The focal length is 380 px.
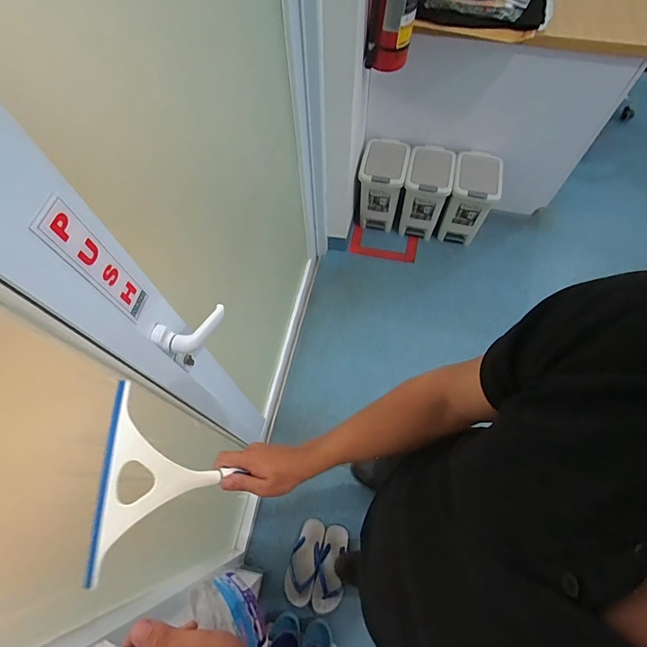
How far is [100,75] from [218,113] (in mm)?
326

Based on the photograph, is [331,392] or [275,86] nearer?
[275,86]

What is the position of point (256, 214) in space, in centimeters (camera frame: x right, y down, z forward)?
(-26.4, -42.7, 150.0)

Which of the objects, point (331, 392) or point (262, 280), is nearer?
point (331, 392)

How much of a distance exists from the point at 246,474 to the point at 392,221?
1.384 m

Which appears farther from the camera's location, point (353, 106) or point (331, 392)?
point (331, 392)

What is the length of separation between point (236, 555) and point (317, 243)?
3.878 ft

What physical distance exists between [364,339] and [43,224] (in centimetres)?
134.5

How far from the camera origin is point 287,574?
125.0cm

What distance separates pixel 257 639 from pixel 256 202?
132.6cm

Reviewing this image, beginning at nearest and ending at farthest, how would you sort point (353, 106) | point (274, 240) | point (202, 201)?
point (353, 106) → point (202, 201) → point (274, 240)

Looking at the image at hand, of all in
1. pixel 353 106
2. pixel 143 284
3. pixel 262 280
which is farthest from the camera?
pixel 262 280

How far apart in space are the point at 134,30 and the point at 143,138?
1.051ft

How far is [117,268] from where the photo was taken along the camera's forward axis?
0.444 m

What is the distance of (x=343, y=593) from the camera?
1.223 metres

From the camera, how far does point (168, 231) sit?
5.170 feet

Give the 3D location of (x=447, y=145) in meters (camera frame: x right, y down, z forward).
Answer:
(0.504, -0.726, 1.563)

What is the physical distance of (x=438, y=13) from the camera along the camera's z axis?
1.088 m

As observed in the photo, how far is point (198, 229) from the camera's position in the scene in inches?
61.49

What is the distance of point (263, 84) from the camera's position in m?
1.038

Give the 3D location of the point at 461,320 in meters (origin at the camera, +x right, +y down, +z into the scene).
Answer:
(0.570, -0.011, 1.587)

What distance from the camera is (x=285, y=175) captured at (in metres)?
1.341

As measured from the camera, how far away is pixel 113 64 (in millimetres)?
1050
